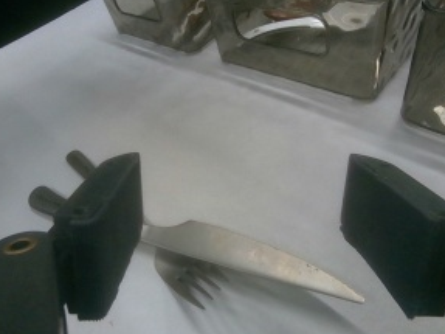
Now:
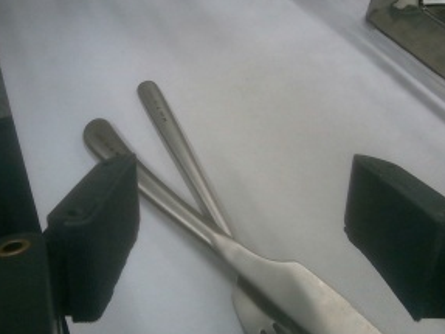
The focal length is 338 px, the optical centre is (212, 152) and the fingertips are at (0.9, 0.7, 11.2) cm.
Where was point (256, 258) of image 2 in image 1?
[163, 229]
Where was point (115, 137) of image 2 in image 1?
[55, 195]
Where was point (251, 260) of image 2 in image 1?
[160, 232]
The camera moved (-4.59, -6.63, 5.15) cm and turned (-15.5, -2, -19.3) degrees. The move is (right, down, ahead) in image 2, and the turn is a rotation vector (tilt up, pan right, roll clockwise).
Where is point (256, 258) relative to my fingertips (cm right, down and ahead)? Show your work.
Same point in image 1: (163, 229)
Lens distortion: small
With the camera's turn undone = (163, 229) rotated by (15.5, 2, 19.3) degrees = (169, 120)
Disparity in y = 120 − 258 = -138 px
Pixels from centre = 120 − 152 = -32 px
Depth = (focal length × move down − pixels from centre × move ahead) / disparity = (338 × (-6.63) − (-32) × 5.15) / (-138) = (-2240.94 − (-164.8)) / (-138) = -2076.14 / (-138) = 15.0 cm
Right of the camera = (x − centre x) × depth / focal length = (256 − 212) × 15.0 / 338 = 2.0 cm
Down from the camera = (y − centre y) × depth / focal length = (258 − 152) × 15.0 / 338 = 4.7 cm
From the fingertips = (right, down, depth) − fingertips = (2.0, 4.7, 15.0) − (0.9, 0.7, 11.2) = (1.1, 4.0, 3.8) cm
Between the fingers? no
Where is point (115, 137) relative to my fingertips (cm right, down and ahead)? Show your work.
Same point in image 1: (55, 195)
Lens distortion: small
With the camera's turn undone = (55, 195) rotated by (15.5, 2, 19.3) degrees = (76, 52)
Disparity in y = 52 − 137 = -85 px
Pixels from centre = 52 − 152 = -100 px
Depth = (focal length × move down − pixels from centre × move ahead) / disparity = (338 × (-6.63) − (-100) × 5.15) / (-85) = (-2240.94 − (-515)) / (-85) = -1725.94 / (-85) = 20.3 cm
Right of the camera = (x − centre x) × depth / focal length = (115 − 212) × 20.3 / 338 = -5.8 cm
Down from the camera = (y − centre y) × depth / focal length = (137 − 152) × 20.3 / 338 = -0.9 cm
From the fingertips = (right, down, depth) − fingertips = (-5.8, -0.9, 20.3) − (0.9, 0.7, 11.2) = (-6.7, -1.6, 9.1) cm
Between the fingers? no
